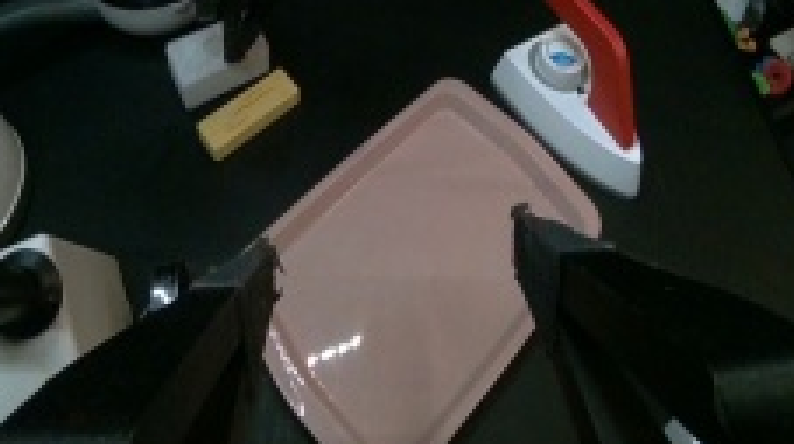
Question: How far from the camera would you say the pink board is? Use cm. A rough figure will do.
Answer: 39 centimetres

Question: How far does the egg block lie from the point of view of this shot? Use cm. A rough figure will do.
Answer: 42 centimetres

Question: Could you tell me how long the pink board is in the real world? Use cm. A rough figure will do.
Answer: 22 centimetres

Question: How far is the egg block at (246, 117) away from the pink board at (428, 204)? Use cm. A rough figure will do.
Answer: 15 centimetres

